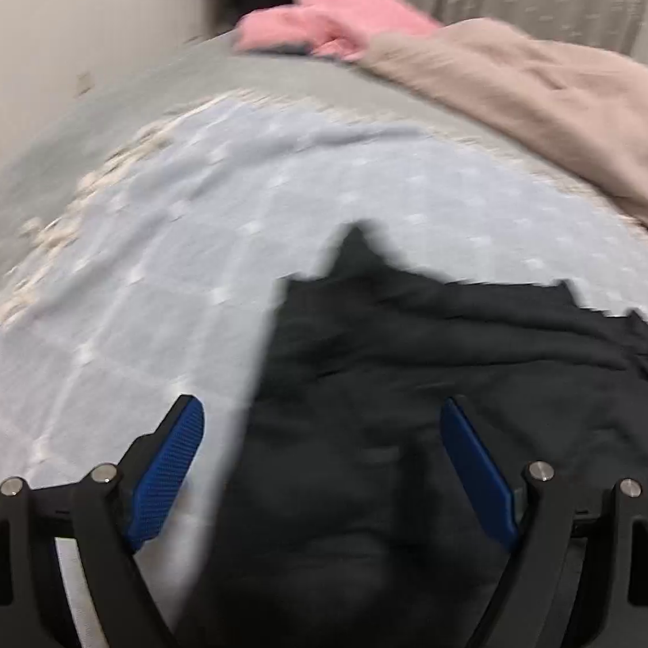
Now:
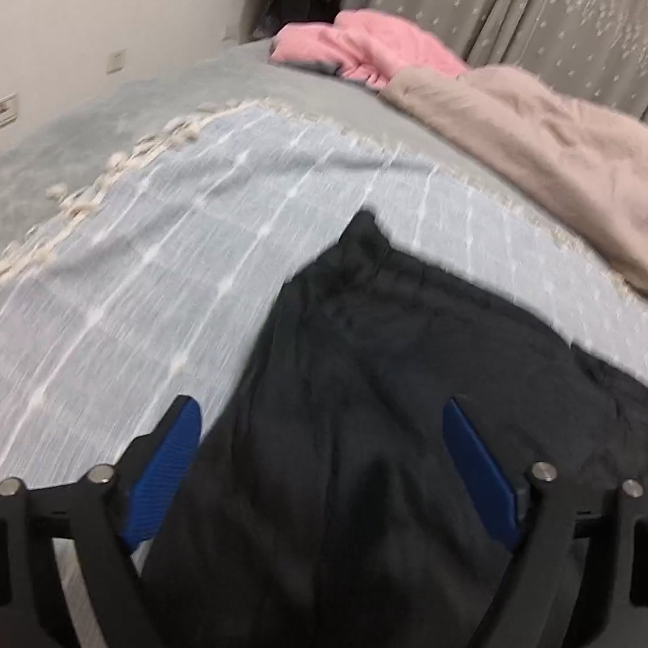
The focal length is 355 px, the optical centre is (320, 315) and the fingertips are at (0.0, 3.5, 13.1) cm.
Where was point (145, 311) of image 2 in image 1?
[138, 337]
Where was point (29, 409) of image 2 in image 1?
[35, 461]
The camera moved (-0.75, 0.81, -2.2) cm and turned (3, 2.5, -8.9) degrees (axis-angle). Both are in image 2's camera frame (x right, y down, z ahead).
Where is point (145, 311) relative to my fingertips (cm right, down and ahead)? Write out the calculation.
In image 1: (138, 337)
Lens distortion: too large to triangulate
Estimated depth ≈ 21.3 cm
Right of the camera ≈ -11.5 cm
Down from the camera ≈ -0.3 cm
Offset = (right, down, depth) - fingertips = (-11.5, -0.3, 21.3) - (0.0, 3.5, 13.1) = (-11.5, -3.8, 8.2) cm
Between the fingers? no
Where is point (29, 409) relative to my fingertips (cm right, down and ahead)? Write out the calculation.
In image 1: (35, 461)
Lens distortion: too large to triangulate
Estimated depth ≈ 14.2 cm
Right of the camera ≈ -16.2 cm
Down from the camera ≈ 5.2 cm
Offset = (right, down, depth) - fingertips = (-16.2, 5.2, 14.2) - (0.0, 3.5, 13.1) = (-16.2, 1.7, 1.1) cm
Between the fingers? no
